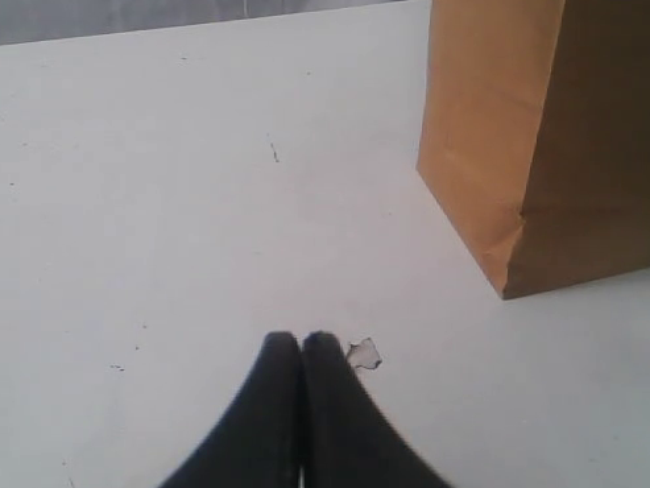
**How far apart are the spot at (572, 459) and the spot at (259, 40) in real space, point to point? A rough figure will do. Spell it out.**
five hundred sixteen millimetres

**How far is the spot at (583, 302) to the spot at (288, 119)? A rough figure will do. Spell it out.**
two hundred ninety-one millimetres

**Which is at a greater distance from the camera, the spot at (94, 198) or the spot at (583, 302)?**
the spot at (94, 198)

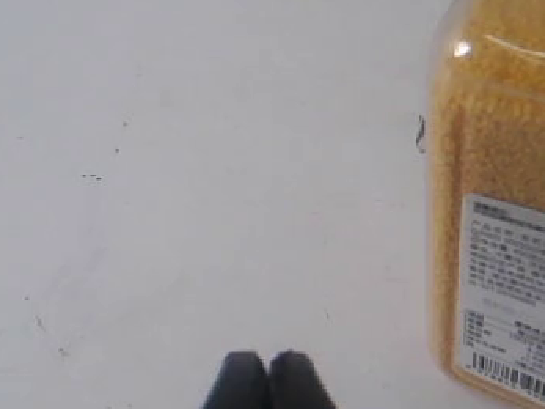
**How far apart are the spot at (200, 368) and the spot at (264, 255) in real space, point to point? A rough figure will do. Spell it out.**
forty-eight millimetres

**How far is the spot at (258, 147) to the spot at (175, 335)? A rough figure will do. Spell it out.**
ninety millimetres

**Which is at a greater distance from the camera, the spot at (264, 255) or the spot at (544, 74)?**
the spot at (264, 255)

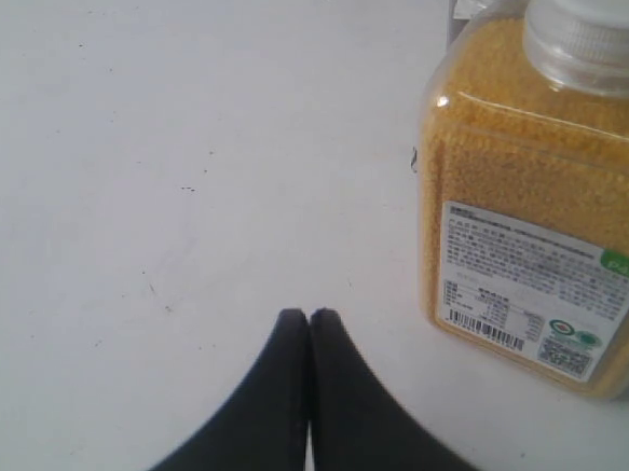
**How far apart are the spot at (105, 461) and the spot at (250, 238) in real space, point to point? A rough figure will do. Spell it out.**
one hundred twenty-one millimetres

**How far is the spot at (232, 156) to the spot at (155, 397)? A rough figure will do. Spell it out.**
one hundred fifty millimetres

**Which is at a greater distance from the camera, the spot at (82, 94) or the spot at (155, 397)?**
the spot at (82, 94)

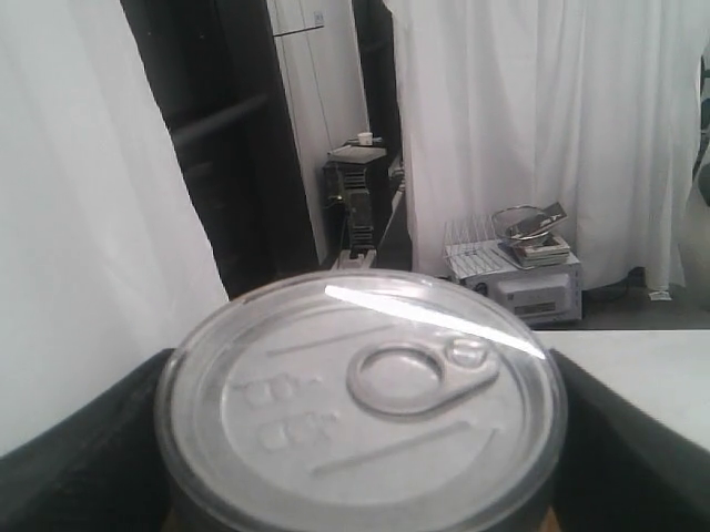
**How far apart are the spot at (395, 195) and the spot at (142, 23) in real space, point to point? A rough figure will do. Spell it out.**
one thousand two hundred twenty millimetres

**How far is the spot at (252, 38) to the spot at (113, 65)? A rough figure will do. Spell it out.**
one thousand four hundred ninety-one millimetres

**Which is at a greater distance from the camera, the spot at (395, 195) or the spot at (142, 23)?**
the spot at (395, 195)

